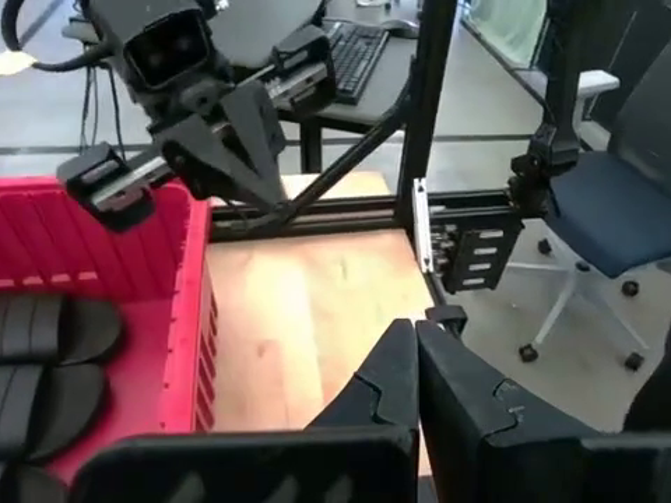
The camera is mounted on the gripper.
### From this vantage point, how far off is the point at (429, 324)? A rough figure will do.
99 millimetres

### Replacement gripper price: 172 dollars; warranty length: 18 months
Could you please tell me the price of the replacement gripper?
172 dollars

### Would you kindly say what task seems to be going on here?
A robot seems to be set up to pick up or sort the black items in the bin.

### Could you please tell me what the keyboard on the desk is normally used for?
Typing on a computer

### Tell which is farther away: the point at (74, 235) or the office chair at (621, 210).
the office chair at (621, 210)

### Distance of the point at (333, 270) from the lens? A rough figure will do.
732 millimetres

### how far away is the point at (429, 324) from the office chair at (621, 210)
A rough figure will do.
1572 millimetres

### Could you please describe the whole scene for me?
A black robot arm reaches over a light wooden surface, with another black gripper in the foreground. On the left is a pinkish-red plastic bin holding black items that look like slide sandals. A desk with a keyboard and an office chair with a dark blue seat are in the background.

